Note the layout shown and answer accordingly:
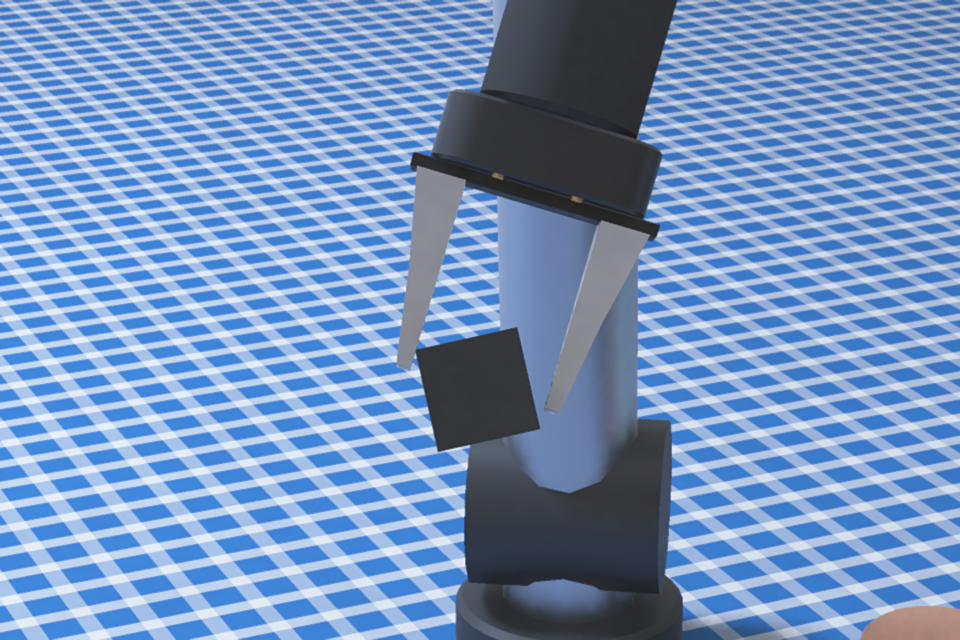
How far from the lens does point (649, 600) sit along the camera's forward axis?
5.346 ft

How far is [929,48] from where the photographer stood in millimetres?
2898

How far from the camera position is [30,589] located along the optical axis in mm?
1723

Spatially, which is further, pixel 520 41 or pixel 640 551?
pixel 640 551

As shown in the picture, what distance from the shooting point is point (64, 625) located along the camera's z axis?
1.678 m

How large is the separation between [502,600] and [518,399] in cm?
48.2

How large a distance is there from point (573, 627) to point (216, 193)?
0.943 meters

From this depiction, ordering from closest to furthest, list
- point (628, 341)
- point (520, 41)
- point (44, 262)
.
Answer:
point (520, 41) < point (628, 341) < point (44, 262)

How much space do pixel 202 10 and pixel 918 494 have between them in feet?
4.607

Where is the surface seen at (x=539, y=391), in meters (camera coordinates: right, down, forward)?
(0.032, 0.039, 1.542)

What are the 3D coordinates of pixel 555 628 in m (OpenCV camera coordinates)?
(0.043, 0.174, 1.596)

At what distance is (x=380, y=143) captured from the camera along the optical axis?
101.96 inches

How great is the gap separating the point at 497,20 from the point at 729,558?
45.4 cm

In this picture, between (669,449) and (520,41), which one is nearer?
(520,41)

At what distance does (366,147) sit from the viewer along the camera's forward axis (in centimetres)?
257.8

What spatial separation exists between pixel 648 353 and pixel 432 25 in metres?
0.971

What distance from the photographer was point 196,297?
2.207m

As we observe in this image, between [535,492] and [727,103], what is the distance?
119.7 centimetres

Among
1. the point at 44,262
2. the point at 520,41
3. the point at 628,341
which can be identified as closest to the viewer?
the point at 520,41

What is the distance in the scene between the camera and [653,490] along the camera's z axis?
156.4 centimetres

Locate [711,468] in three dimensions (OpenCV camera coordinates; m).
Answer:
(0.155, 0.100, 1.894)

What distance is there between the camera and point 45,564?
5.762 feet
